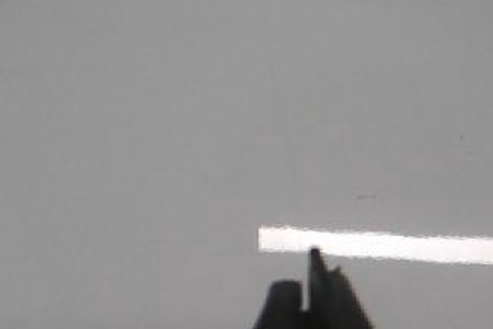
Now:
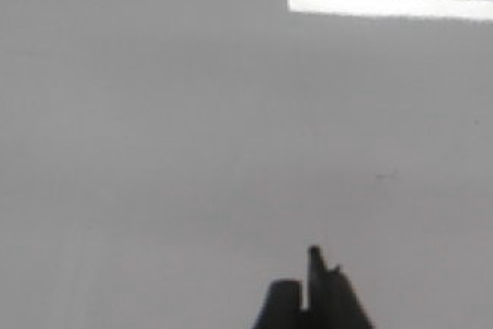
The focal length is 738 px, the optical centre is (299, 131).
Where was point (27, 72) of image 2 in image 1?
out of view
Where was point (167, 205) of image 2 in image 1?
[124, 234]
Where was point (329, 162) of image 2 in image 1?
[307, 184]
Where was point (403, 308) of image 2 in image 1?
out of view
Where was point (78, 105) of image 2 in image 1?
[36, 125]
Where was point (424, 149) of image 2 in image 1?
[409, 167]
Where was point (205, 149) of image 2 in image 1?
[170, 171]
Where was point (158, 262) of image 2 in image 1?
[108, 304]
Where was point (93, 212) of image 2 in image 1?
[38, 245]
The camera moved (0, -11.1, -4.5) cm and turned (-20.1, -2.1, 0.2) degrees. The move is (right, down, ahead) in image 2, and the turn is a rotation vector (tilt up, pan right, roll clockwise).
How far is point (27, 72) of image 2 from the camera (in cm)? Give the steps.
Same point in image 1: out of view, so can't triangulate
Depth ≈ 38.0 cm
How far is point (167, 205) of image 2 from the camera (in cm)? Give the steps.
Same point in image 1: (124, 234)
Lens distortion: small
With the camera's turn undone = (124, 234) rotated by (20.1, 2.1, -0.2) degrees = (150, -27)
Disparity in y = -27 − 205 = -232 px
Pixels from centre = -27 − 131 = -158 px
Depth = (focal length × move down − pixels from centre × move ahead) ÷ disparity = (738 × (-11.1) − (-158) × (-4.5)) ÷ (-232) = (-8191.8 − 711) ÷ (-232) = -8902.8 ÷ (-232) = 38.4 cm
